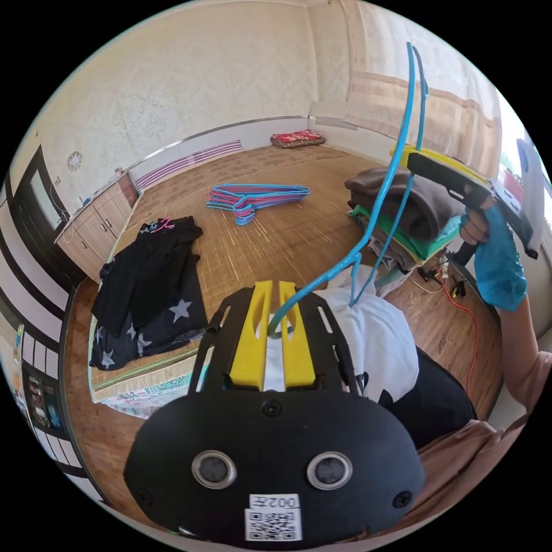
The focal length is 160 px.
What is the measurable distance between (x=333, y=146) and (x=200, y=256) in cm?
206.8

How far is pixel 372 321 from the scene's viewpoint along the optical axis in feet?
1.056

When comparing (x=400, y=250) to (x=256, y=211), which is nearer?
(x=400, y=250)

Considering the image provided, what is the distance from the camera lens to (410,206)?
10.02 inches

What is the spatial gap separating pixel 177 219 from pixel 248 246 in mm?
545

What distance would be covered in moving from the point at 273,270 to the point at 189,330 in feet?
0.968

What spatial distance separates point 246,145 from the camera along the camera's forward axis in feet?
5.436

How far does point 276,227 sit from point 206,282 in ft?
1.083

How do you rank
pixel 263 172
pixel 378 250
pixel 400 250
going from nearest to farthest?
pixel 400 250, pixel 378 250, pixel 263 172

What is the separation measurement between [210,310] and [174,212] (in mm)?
821

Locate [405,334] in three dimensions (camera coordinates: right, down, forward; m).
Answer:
(0.272, 0.117, 0.274)

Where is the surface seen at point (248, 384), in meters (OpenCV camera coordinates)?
(-0.013, 0.045, 0.060)

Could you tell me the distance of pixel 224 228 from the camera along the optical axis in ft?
2.151

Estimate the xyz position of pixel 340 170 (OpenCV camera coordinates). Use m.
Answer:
(0.470, -0.820, 1.011)

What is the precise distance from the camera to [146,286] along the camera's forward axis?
0.484 m

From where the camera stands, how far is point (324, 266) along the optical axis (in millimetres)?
483

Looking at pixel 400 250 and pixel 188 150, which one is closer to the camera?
pixel 400 250

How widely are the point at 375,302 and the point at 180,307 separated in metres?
0.548

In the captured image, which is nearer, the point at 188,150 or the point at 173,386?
the point at 173,386

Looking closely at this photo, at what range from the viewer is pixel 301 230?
1.962 ft

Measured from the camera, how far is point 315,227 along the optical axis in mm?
601

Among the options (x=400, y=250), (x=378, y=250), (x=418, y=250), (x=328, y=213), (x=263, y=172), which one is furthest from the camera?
(x=263, y=172)

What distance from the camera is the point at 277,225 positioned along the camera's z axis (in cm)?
62.8
